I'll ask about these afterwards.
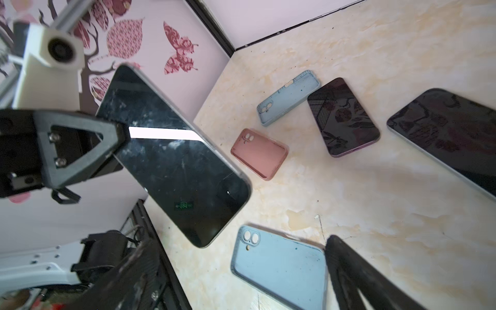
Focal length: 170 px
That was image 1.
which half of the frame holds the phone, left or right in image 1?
right
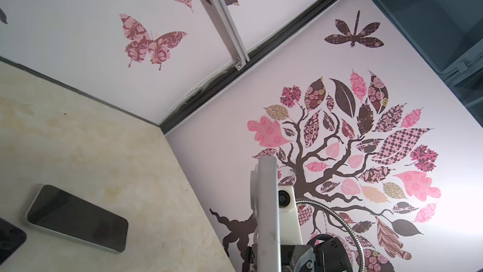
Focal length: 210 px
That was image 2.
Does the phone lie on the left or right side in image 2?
left
